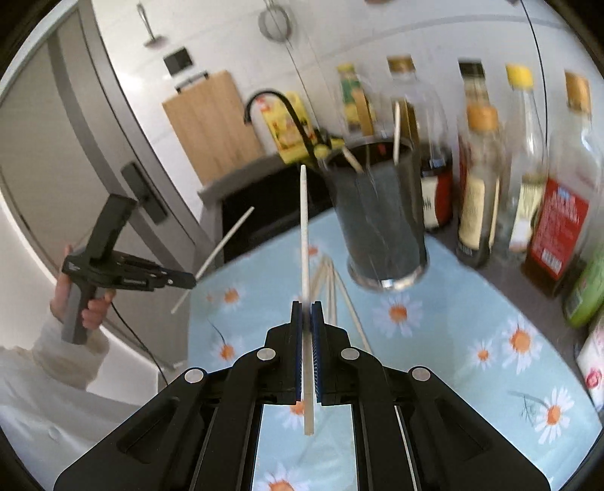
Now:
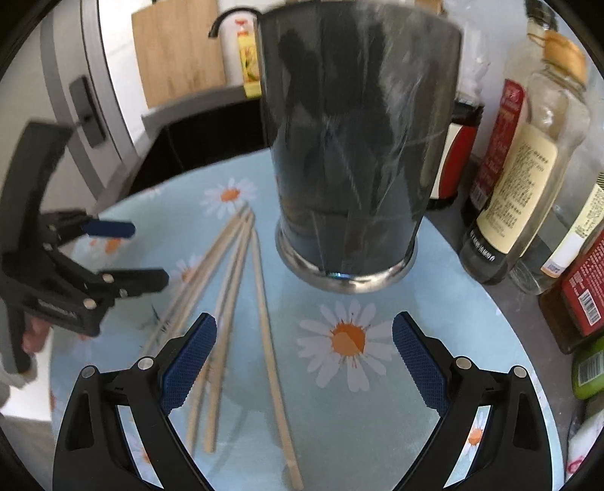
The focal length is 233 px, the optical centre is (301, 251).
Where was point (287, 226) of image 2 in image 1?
[354, 261]
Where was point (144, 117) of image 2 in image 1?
[200, 193]
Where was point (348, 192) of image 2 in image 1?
[381, 243]
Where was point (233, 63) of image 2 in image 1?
[265, 136]
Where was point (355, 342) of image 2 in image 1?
[402, 314]
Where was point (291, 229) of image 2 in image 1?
[356, 262]
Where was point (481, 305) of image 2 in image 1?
[473, 281]
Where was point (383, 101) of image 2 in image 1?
[386, 207]
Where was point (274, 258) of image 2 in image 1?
[350, 282]
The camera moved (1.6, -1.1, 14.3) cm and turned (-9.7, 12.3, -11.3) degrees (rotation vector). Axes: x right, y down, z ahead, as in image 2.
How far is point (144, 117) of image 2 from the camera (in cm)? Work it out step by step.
Match in image 1: (200, 193)
Lens distortion: too large to triangulate
Estimated depth: about 51.5 cm
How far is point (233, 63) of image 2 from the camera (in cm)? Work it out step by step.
Match in image 1: (265, 136)
Lens distortion: too large to triangulate
Estimated depth: about 50.4 cm
